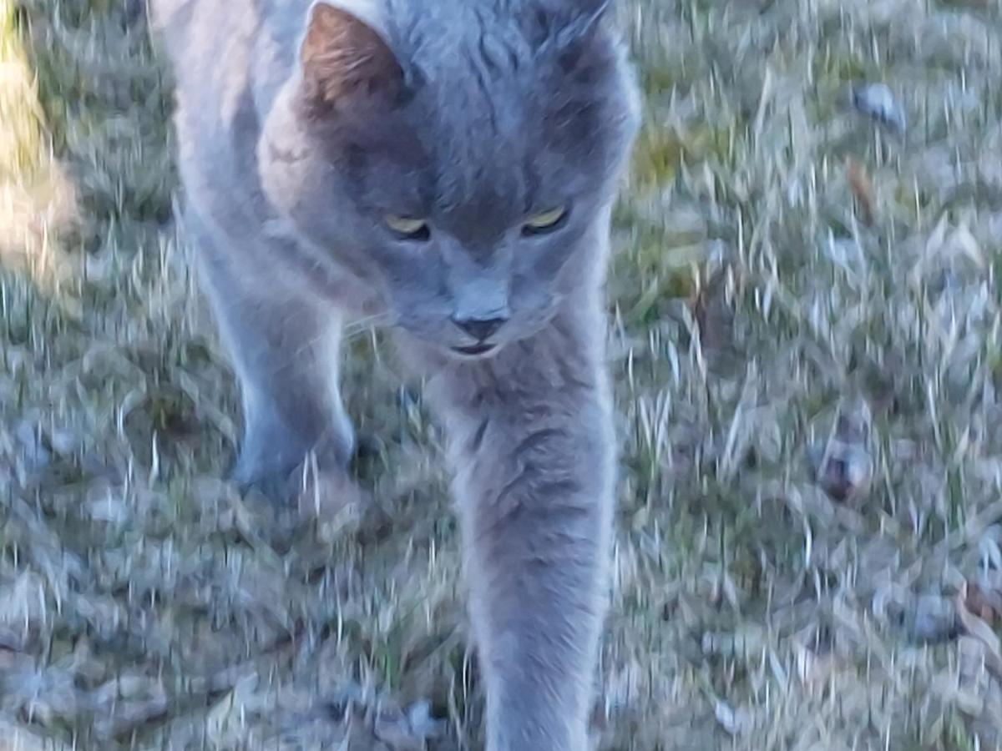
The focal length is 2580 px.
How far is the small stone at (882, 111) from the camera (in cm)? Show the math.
Opposite edges: (853, 93), (906, 124)
Actual size ~ 2.5 cm
Apparent size = sqrt((906 - 853)**2 + (124 - 93)**2) = 61 px
Depth = focal length * actual size / apparent size = 2580 * 2.5 / 61 = 105.7 cm
